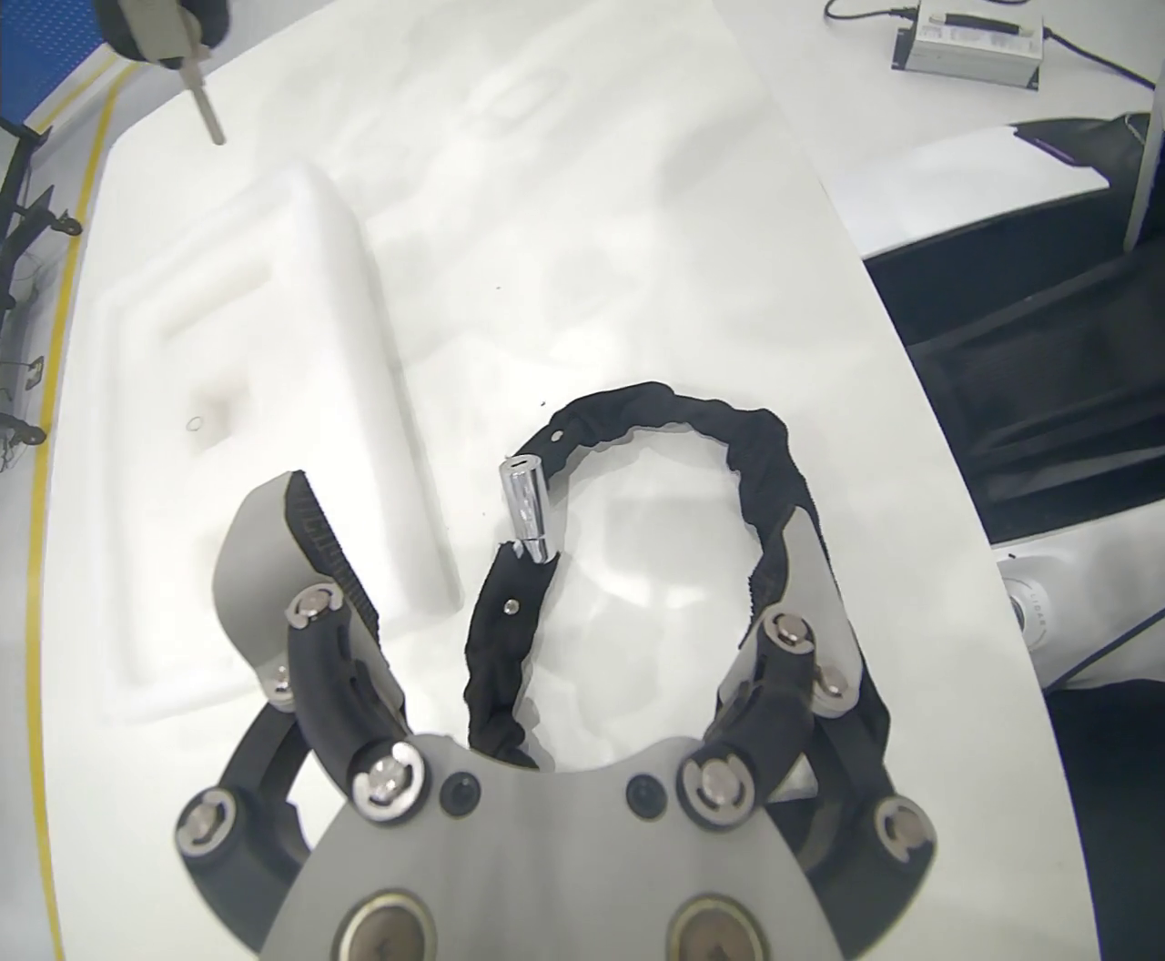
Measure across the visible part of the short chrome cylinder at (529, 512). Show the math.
Real size ≈ 5.0 cm
Endpoints: (518, 455), (540, 563)
Size in the image = sqrt((540 - 518)^2 + (563 - 455)^2) = 110 px
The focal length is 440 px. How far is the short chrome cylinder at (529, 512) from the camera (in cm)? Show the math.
Depth = focal length * real size / size in the image = 440 * 5.0 / 110 = 20.0 cm
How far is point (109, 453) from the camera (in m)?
0.269
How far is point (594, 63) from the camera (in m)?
0.282
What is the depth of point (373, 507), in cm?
20.1
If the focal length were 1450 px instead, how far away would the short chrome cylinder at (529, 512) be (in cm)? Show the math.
Depth = focal length * real size / size in the image = 1450 * 5.0 / 110 = 65.9 cm
